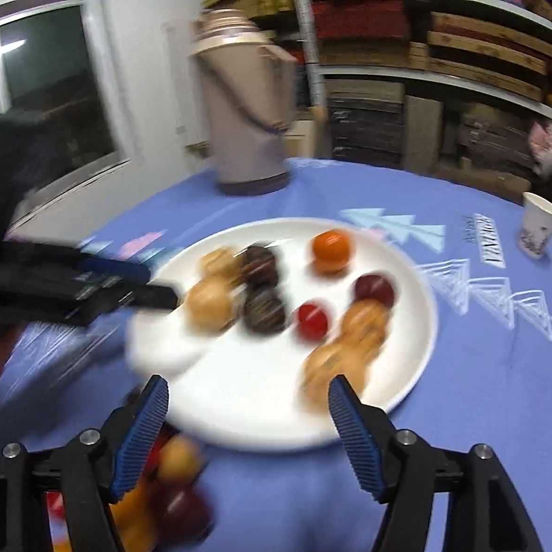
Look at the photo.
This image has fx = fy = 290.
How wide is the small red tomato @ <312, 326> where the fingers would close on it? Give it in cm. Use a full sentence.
The real width of the small red tomato @ <312, 326> is roughly 2.4 centimetres.
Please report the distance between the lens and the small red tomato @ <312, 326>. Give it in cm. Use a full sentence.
The distance from the camera to the small red tomato @ <312, 326> is 21.1 centimetres.
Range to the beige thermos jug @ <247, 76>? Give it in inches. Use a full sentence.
The range from the camera to the beige thermos jug @ <247, 76> is 14.5 inches.
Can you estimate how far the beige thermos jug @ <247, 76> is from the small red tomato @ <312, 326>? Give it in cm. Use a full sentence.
The 3D distance between the small red tomato @ <312, 326> and the beige thermos jug @ <247, 76> comes to 43.3 centimetres.
